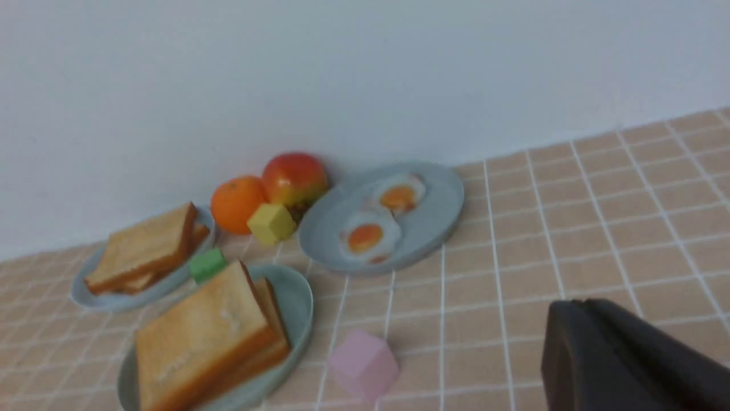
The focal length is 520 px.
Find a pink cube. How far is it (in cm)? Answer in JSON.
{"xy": [361, 363], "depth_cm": 37.1}
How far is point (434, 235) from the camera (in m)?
0.49
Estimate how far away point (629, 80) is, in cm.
53.8
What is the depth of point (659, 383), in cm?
8.3
